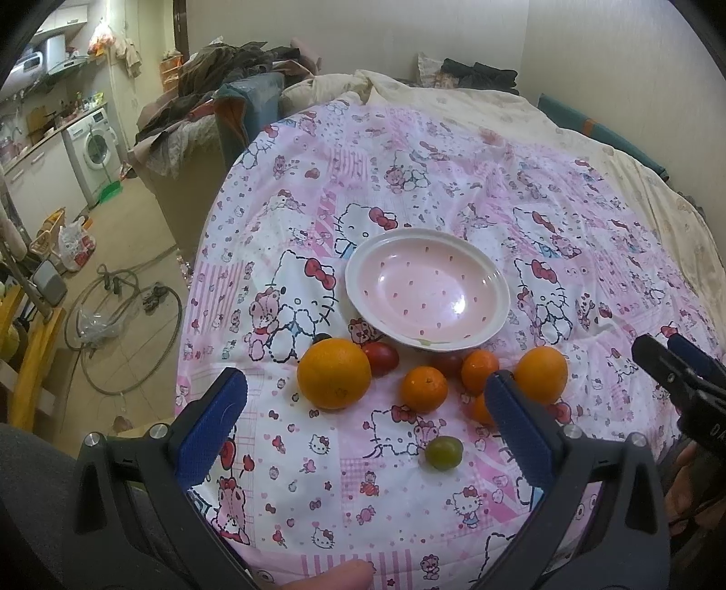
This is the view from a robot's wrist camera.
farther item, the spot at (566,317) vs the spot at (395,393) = the spot at (566,317)
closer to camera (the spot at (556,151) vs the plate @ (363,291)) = the plate @ (363,291)
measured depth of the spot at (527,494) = 6.3 inches
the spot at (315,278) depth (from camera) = 12.2 inches
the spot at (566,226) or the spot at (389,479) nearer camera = the spot at (389,479)
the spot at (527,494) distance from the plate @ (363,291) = 10.9 inches
